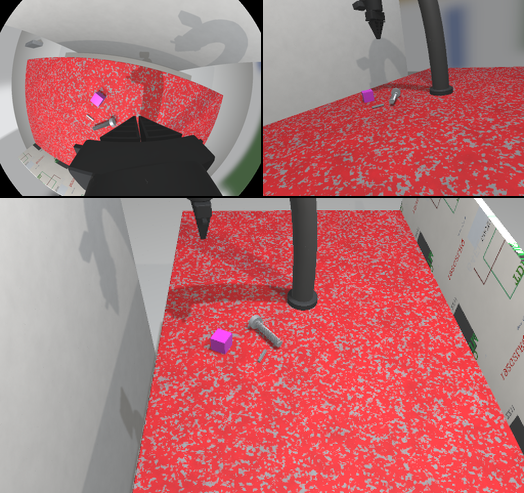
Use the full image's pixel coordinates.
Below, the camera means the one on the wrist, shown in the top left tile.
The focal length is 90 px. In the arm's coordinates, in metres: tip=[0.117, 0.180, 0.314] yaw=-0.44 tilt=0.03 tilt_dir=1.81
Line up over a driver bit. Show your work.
Driver bit: pixel (90, 117)
Going straight down, the gripper lands at: (134, 95)
Gap right in the image ≈ -0.206 m
Gap up in the image ≈ -0.100 m
Image right, in the arm's axes = (cos(yaw), sin(yaw)) = (cos(-0.44), sin(-0.44)) = (0.905, -0.426)
Image up, in the arm's axes = (-sin(yaw), cos(yaw)) = (0.426, 0.905)
Move = gap right × image right + gap up × image up = -0.206 × (0.905, -0.426) + (-0.100) × (0.426, 0.905) = (-0.229, -0.003) m
Target = tip + move = (0.117, 0.180) + (-0.229, -0.003) = (-0.112, 0.177) m
Distance to move = √((-0.229)² + (-0.003)²) = 0.229 m
Lined up to begin with (within 0.02 m)? 0.229 ≥ 0.02, so no
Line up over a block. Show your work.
Block: pixel (98, 99)
Going straight down, the gripper lands at: (134, 95)
Gap right in the image ≈ -0.142 m
Gap up in the image ≈ -0.004 m
Image right, in the arm's axes = (cos(yaw), sin(yaw)) = (cos(-0.44), sin(-0.44)) = (0.905, -0.426)
Image up, in the arm's axes = (-sin(yaw), cos(yaw)) = (0.426, 0.905)
Move = gap right × image right + gap up × image up = -0.142 × (0.905, -0.426) + (-0.004) × (0.426, 0.905) = (-0.130, 0.057) m
Target = tip + move = (0.117, 0.180) + (-0.130, 0.057) = (-0.013, 0.237) m
Distance to move = √((-0.130)² + 0.057²) = 0.142 m
Lined up to begin with (within 0.02 m)? 0.142 ≥ 0.02, so no
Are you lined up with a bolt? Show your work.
Bolt: pixel (110, 122)
Going straight down, the gripper lands at: (134, 95)
Gap right in the image ≈ -0.098 m
Gap up in the image ≈ -0.106 m
Image right, in the arm's axes = (cos(yaw), sin(yaw)) = (cos(-0.44), sin(-0.44)) = (0.905, -0.426)
Image up, in the arm's axes = (-sin(yaw), cos(yaw)) = (0.426, 0.905)
Move = gap right × image right + gap up × image up = -0.098 × (0.905, -0.426) + (-0.106) × (0.426, 0.905) = (-0.134, -0.054) m
Target = tip + move = (0.117, 0.180) + (-0.134, -0.054) = (-0.017, 0.126) m
Distance to move = √((-0.134)² + (-0.054)²) = 0.144 m
Lined up (within 0.02 m)? 0.144 ≥ 0.02, so no
